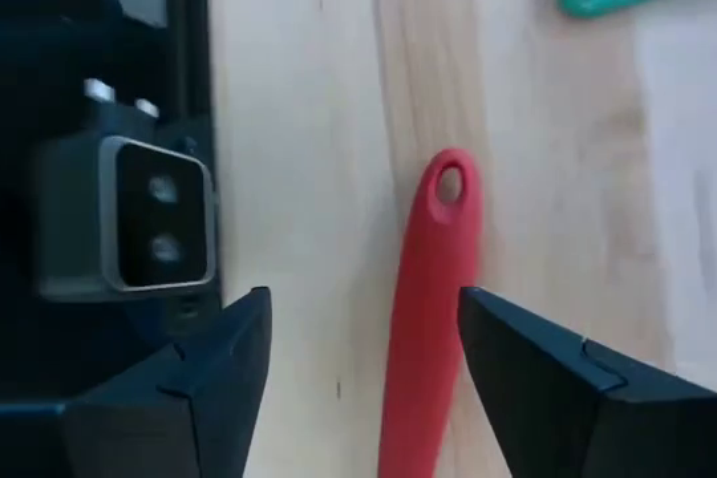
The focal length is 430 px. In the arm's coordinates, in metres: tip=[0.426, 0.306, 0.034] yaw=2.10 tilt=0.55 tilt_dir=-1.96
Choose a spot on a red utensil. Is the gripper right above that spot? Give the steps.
Red utensil: pixel (437, 270)
Where the gripper would land: (400, 299)
Error right in the image ≈ 0.012 m
Error up in the image ≈ 0.010 m
Image right, in the arm's axes = (cos(yaw), sin(yaw)) = (cos(2.10), sin(2.10)) = (-0.505, 0.863)
Image up, in the arm's axes = (-sin(yaw), cos(yaw)) = (-0.863, -0.505)
Move = error right × image right + error up × image up = 0.012 × (-0.505, 0.863) + 0.010 × (-0.863, -0.505) = (-0.015, 0.005) m
Target = tip + move = (0.426, 0.306) + (-0.015, 0.005) = (0.411, 0.311) m
Length of the move = √((-0.015)² + 0.005²) = 0.016 m
Lined up (within 0.02 m)? 0.016 < 0.02, so yes
